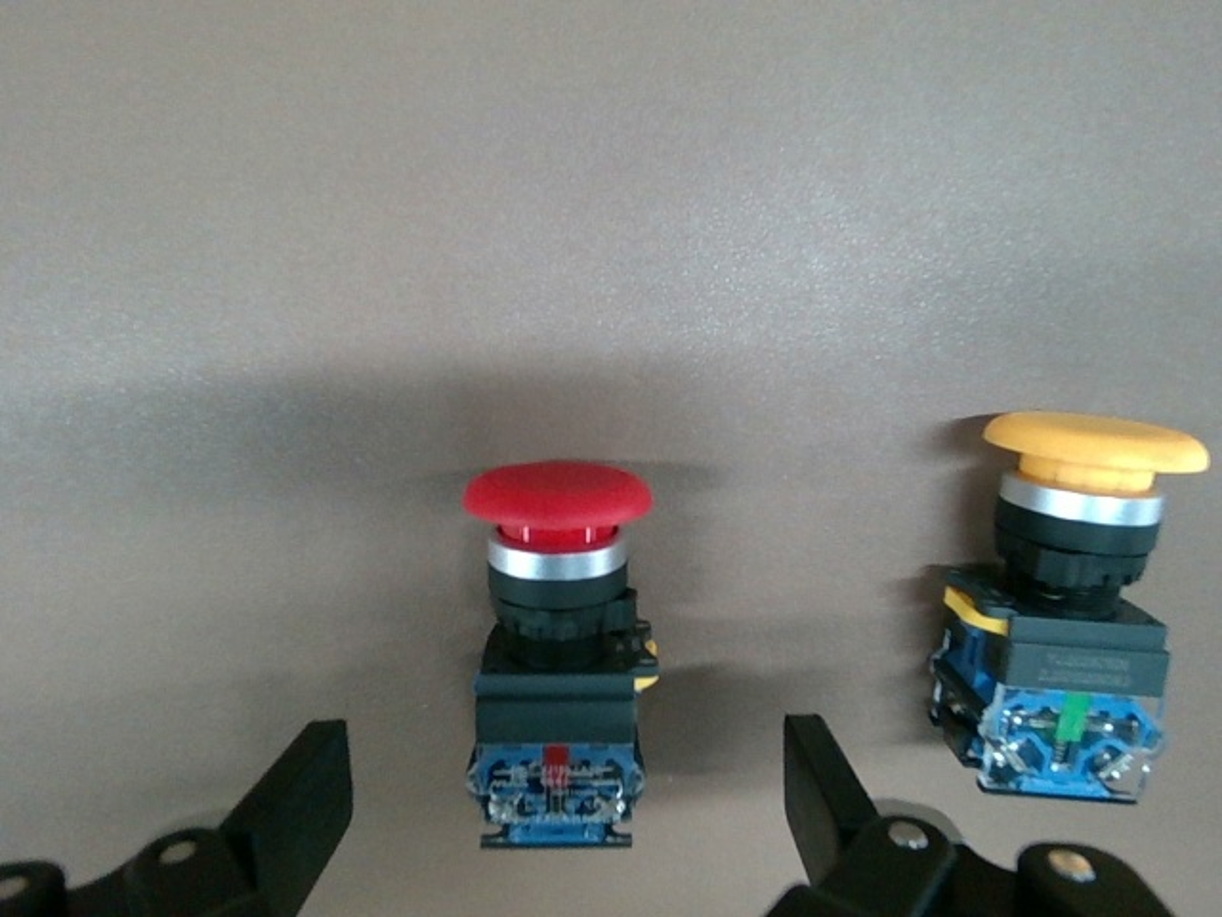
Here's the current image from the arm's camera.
To shift a zoomed-in viewing window from the yellow cap at (1089, 453) over to the red button at (545, 505), would the window move left or right?
left
Taking x as the pixel column, increasing rightward, which object would argmax over x return: the yellow cap at (1089, 453) or the red button at (545, 505)?
the yellow cap
